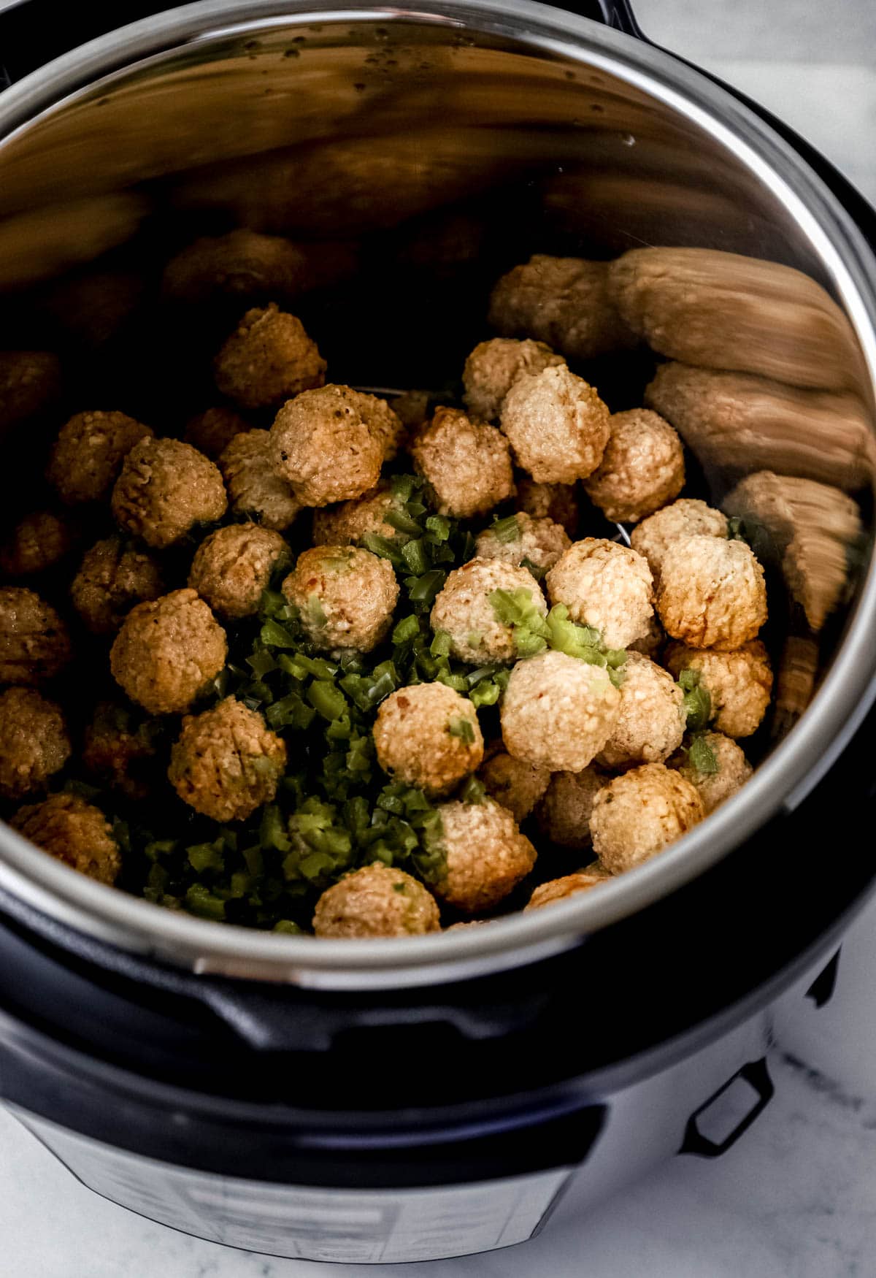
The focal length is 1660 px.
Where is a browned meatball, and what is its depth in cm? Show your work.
Pixel: (168, 652)
Edge pixels: (138, 703), (199, 599)
Size in the image = sqrt((199 - 138)^2 + (703 - 599)^2) = 121 px
Real size ≈ 2.8 cm
Depth = focal length * real size / size in the image = 1660 * 2.8 / 121 = 38.4 cm
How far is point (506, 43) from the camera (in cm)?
37.6
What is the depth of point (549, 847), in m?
0.40
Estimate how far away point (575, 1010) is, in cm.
28.3
